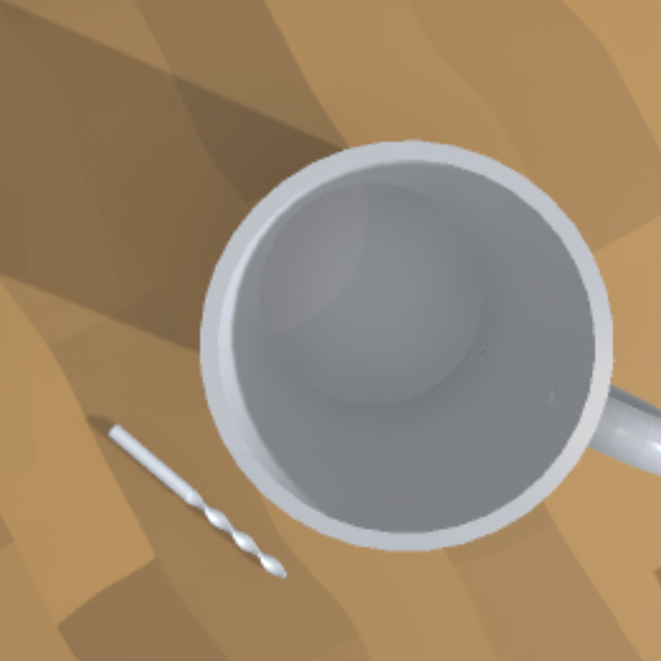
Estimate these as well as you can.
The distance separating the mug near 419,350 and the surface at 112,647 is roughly 12.2 centimeters.
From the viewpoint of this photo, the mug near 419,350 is 27.3 centimeters away.
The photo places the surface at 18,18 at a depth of 26.6 centimeters.
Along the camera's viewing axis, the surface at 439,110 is 27.0 centimeters out.
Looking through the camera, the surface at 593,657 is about 28.8 centimeters away.
